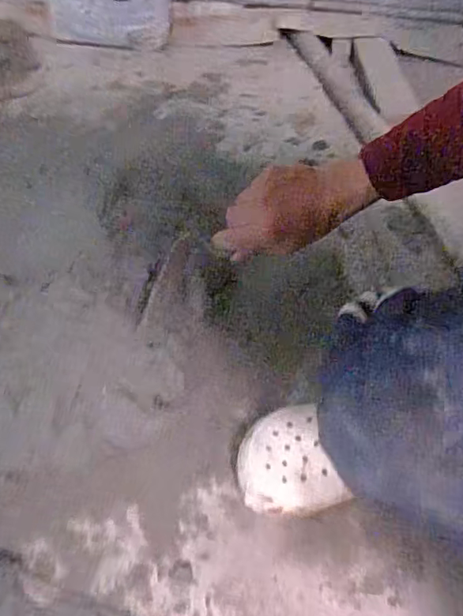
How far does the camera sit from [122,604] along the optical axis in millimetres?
493

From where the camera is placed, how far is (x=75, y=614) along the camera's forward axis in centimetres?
48.0

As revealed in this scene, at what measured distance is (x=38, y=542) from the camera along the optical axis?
51.0 centimetres

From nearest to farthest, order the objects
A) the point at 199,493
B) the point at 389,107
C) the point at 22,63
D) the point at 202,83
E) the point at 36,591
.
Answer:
the point at 36,591
the point at 199,493
the point at 22,63
the point at 202,83
the point at 389,107

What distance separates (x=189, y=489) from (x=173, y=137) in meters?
0.601

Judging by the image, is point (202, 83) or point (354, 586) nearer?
point (354, 586)

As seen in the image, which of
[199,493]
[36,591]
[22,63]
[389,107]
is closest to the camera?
[36,591]

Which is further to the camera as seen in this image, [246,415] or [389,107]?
[389,107]

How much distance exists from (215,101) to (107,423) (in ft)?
2.244

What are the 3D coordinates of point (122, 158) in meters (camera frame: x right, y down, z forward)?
(-0.177, -0.246, 0.804)

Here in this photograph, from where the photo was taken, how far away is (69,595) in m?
0.489

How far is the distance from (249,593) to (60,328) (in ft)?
1.134

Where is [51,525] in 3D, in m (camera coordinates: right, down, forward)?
(-0.182, 0.219, 0.521)

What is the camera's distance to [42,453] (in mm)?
548

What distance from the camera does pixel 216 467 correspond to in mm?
573

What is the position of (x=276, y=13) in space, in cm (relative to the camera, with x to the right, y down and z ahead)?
(10.5, -68.3, 111.8)

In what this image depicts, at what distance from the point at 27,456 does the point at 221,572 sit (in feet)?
0.774

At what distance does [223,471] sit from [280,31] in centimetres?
98.6

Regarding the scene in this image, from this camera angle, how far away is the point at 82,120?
2.882 feet

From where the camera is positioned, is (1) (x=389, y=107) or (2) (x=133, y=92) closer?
(2) (x=133, y=92)

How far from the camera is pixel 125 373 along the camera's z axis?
1.893ft

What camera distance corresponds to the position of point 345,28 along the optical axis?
1113 mm

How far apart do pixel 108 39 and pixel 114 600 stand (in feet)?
3.275
